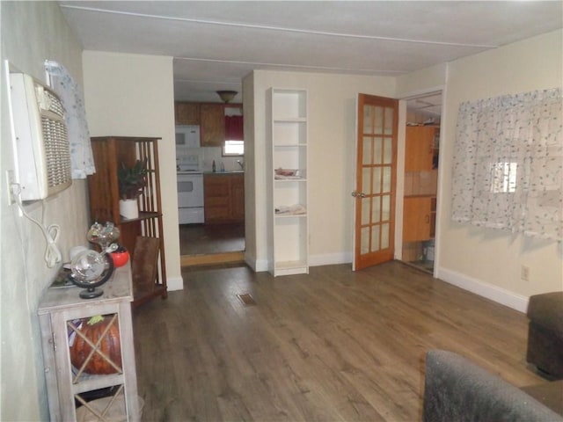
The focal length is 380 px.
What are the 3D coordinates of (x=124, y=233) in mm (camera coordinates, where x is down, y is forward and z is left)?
(206, 3516, 1443)

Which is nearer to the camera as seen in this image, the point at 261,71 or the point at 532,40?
the point at 532,40

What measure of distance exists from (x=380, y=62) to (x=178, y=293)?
127 inches

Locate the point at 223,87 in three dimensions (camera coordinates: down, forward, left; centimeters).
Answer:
(-179, 553, 83)

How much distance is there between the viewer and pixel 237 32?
9.75 feet

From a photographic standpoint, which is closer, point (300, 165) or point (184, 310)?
point (184, 310)

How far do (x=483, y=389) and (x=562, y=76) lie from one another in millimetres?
2837

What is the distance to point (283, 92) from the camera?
4504 mm

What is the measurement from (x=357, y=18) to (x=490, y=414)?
250 centimetres

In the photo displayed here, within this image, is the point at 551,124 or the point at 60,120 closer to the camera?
the point at 60,120

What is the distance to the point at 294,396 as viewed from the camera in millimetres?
2254

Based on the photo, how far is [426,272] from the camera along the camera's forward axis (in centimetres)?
454

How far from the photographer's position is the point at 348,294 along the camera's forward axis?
12.7ft

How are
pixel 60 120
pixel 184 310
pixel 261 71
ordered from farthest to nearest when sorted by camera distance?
pixel 261 71, pixel 184 310, pixel 60 120

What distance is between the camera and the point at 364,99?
14.6ft

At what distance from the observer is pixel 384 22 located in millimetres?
2760

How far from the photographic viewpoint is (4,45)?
4.57ft

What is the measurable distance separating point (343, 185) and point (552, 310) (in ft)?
9.60

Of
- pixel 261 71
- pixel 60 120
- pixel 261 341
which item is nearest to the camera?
pixel 60 120

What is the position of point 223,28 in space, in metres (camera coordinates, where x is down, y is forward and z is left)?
(-1.38, 2.88, 0.44)

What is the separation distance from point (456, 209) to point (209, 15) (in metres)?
2.95

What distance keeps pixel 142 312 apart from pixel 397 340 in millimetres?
2202

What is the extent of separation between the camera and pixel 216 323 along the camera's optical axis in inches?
127
